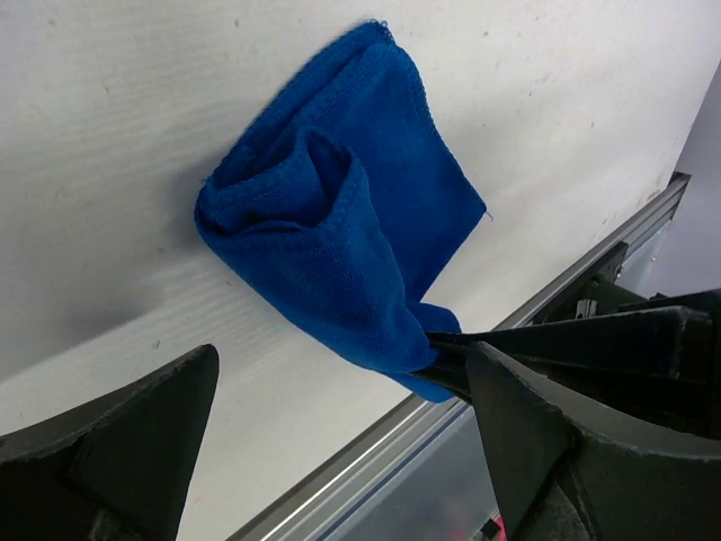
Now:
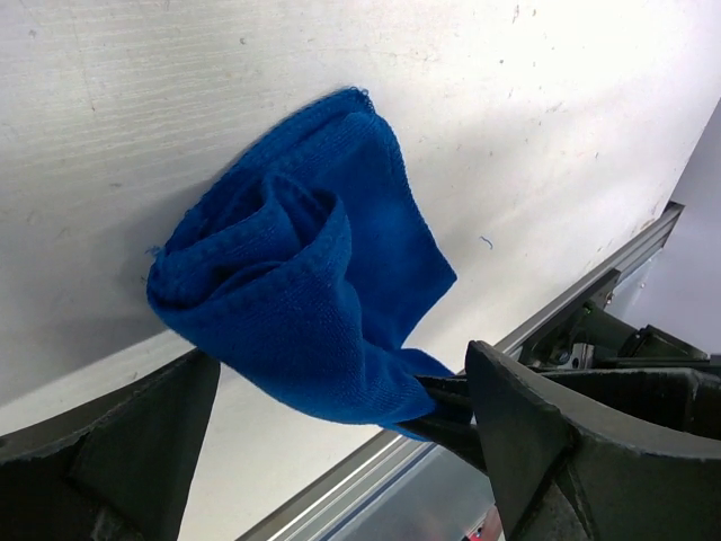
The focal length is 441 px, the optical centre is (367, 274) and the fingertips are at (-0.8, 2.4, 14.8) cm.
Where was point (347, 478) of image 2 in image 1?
[366, 452]
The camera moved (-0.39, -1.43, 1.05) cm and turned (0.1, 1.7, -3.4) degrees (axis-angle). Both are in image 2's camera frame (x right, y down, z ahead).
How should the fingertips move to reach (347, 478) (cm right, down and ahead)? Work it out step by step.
Match in image 1: (366, 452)
Lens distortion: small
Corrected for the turn = (366, 452) rotated by (-0.1, -1.7, 3.4) degrees = (342, 452)
Disparity in y = 452 - 478 = -26 px
Pixels from centre = 452 - 274 = 178 px
Depth = (focal length * move down - pixels from centre * move ahead) / disparity = (441 * (-1.43) - 178 * 1.05) / (-26) = (-630.63 - 186.9) / (-26) = -817.53 / (-26) = 31.4 cm
Right of the camera = (x - centre x) * depth / focal length = (347 - 367) * 31.4 / 441 = -1.4 cm
Down from the camera = (y - centre y) * depth / focal length = (478 - 274) * 31.4 / 441 = 14.5 cm
Offset = (right, down, depth) - fingertips = (-1.4, 14.5, 31.4) - (-0.8, 2.4, 14.8) = (-0.6, 12.1, 16.6) cm
Between the fingers? no
